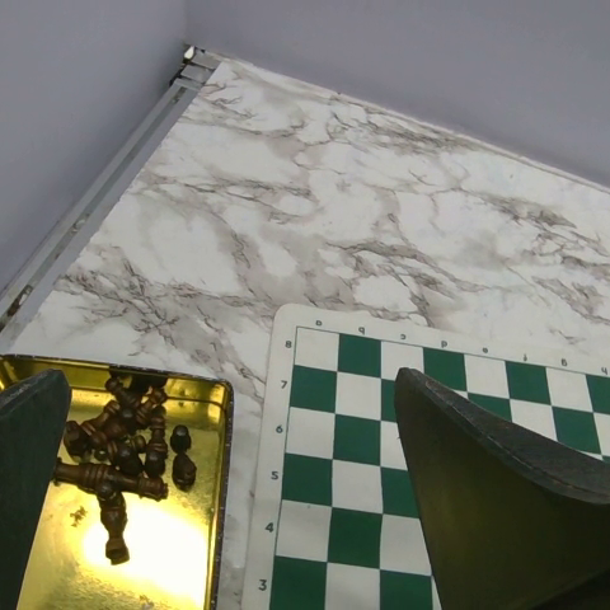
How far away from the fingertips is the gold tin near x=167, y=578? -> 0.265m
To get my fingers lined up with the board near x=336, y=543, which way and how far do I move sideways? -> 0.063m to the right
